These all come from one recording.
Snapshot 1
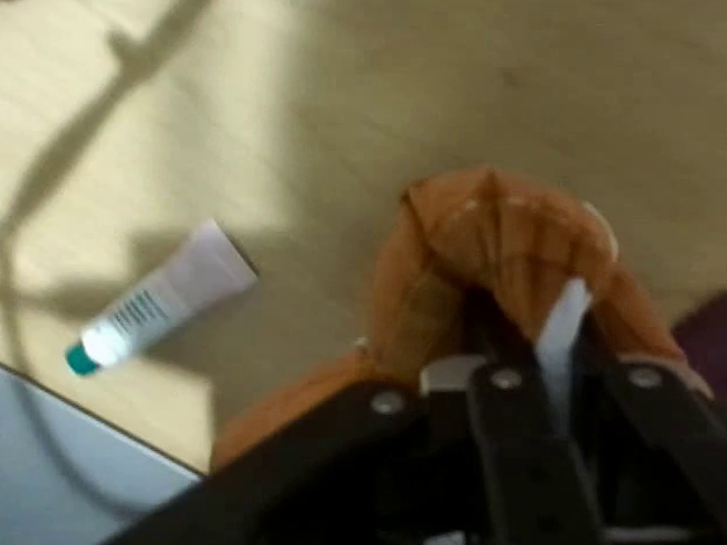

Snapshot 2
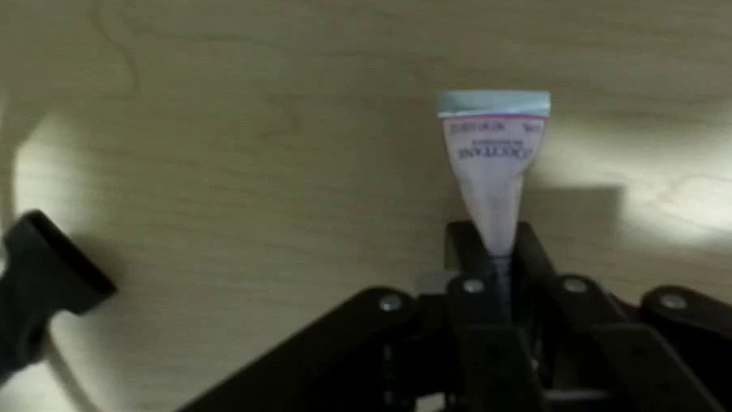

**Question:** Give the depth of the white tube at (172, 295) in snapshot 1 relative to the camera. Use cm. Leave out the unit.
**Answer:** 27.3

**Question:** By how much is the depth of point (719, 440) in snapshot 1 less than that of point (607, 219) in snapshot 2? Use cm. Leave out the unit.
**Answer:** 7.5

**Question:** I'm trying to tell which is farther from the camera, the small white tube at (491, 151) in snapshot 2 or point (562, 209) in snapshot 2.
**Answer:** point (562, 209) in snapshot 2

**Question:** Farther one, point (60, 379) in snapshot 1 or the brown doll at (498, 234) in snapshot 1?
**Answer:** point (60, 379) in snapshot 1

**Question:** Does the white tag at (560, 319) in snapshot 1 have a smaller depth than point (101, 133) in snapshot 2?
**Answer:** yes

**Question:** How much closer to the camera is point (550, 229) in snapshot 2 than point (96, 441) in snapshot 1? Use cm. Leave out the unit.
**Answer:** 12.2

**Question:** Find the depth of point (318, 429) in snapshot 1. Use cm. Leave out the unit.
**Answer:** 11.5

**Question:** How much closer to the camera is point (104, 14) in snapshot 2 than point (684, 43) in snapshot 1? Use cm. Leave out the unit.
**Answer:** 7.2

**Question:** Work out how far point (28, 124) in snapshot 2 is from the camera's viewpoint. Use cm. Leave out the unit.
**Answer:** 17.2

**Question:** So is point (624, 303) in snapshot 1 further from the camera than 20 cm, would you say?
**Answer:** no

